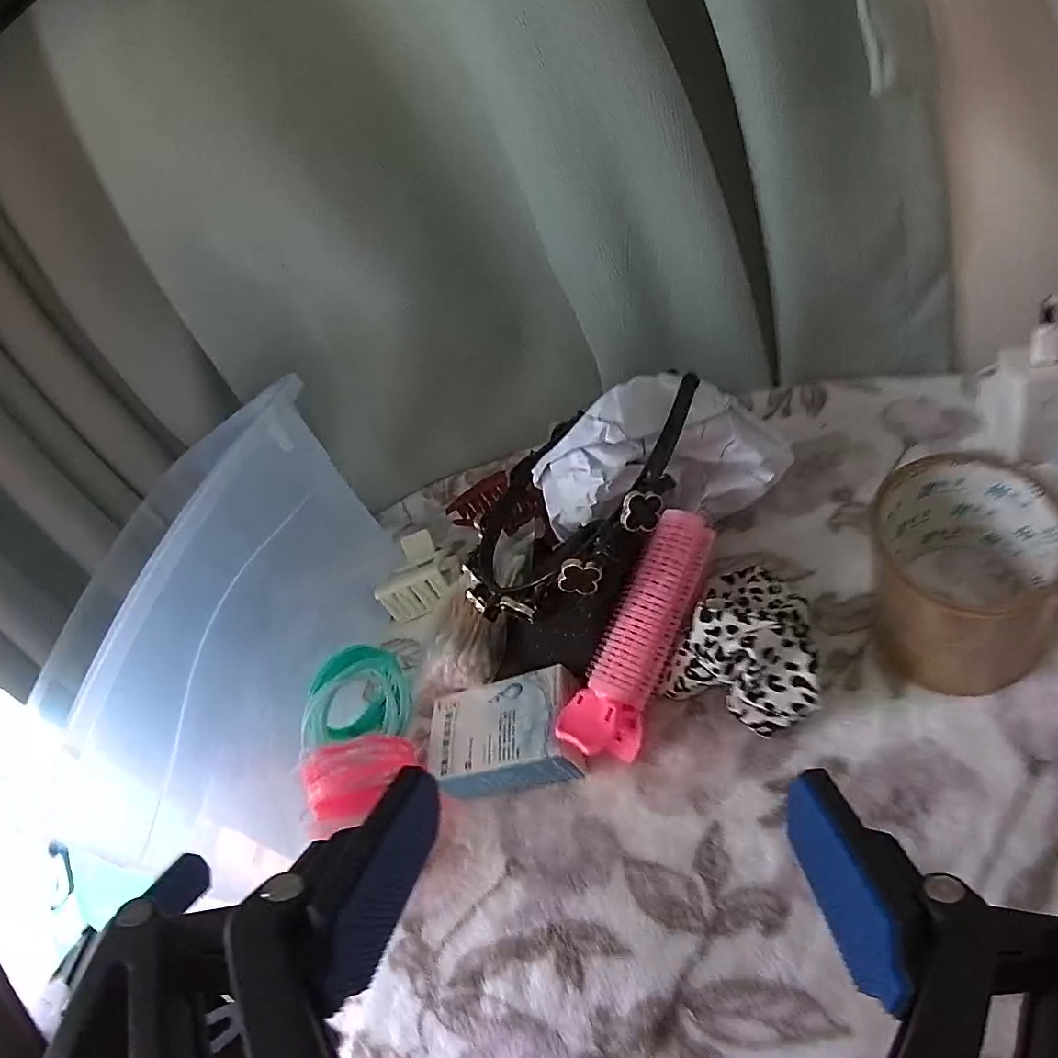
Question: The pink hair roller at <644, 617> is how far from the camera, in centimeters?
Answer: 21.6 cm.

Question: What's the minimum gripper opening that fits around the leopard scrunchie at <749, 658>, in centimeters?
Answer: 5.2 cm.

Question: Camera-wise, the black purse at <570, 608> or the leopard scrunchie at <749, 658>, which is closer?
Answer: The leopard scrunchie.

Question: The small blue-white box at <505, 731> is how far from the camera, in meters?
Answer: 0.226 m.

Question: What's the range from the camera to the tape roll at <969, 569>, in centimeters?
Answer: 20.2 cm.

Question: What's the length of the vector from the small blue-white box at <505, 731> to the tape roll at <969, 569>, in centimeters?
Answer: 20.7 cm.

